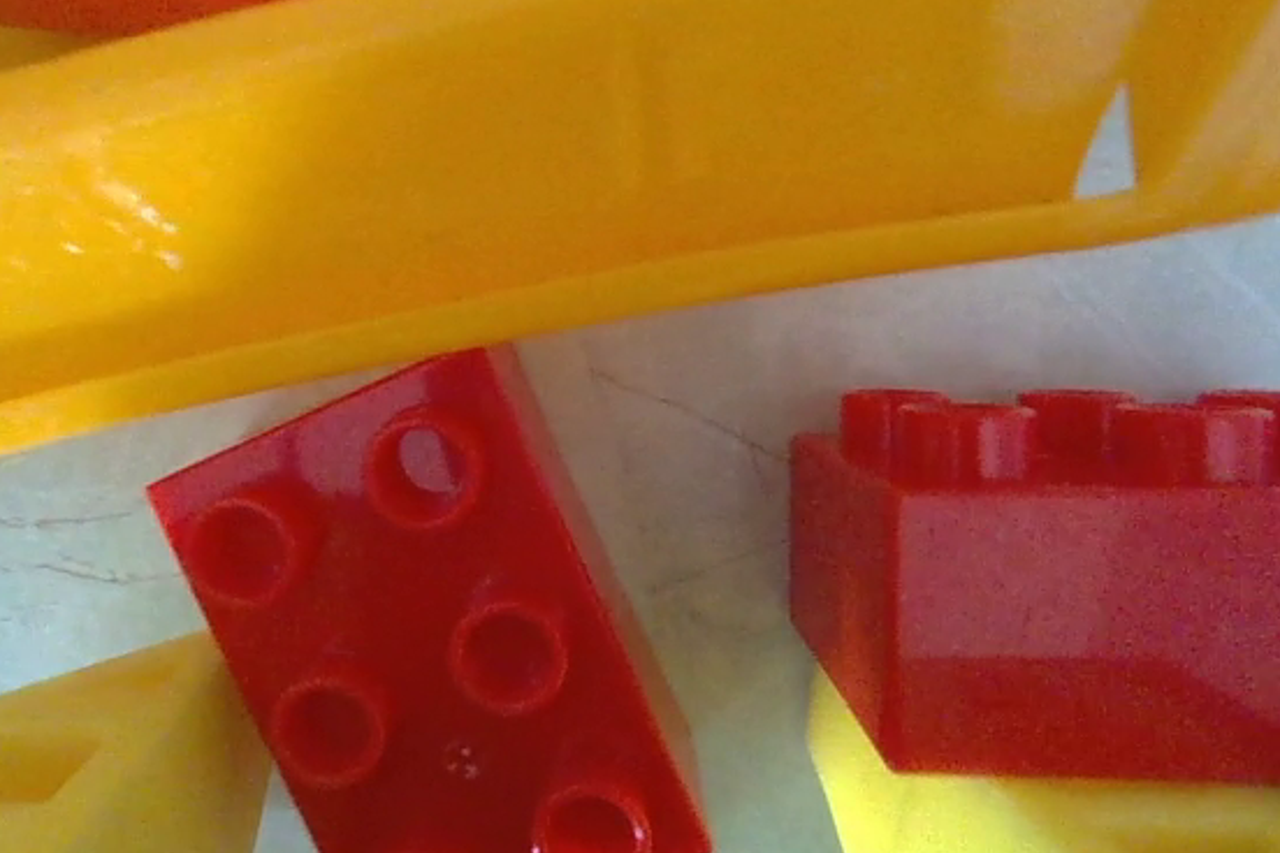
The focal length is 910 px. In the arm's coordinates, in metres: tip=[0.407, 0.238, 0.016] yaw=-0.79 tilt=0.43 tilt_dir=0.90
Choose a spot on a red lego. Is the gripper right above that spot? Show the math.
Red lego: at (425, 624)
Where the gripper would land: (544, 671)
Offset right in the picture ≈ -0.008 m
Offset up in the picture ≈ 0.012 m
Picture right, in the arm's axes = (cos(yaw), sin(yaw)) = (cos(-0.79), sin(-0.79)) = (0.704, -0.710)
Picture up, in the arm's axes = (-sin(yaw), cos(yaw)) = (0.710, 0.704)
Move = offset right × picture right + offset up × picture up = -0.008 × (0.704, -0.710) + 0.012 × (0.710, 0.704) = (0.003, 0.014) m
New position = tip + move = (0.407, 0.238) + (0.003, 0.014) = (0.410, 0.252) m
Distance to move = √(0.003² + 0.014²) = 0.014 m
Lined up (within 0.02 m)? 0.014 < 0.02, so yes
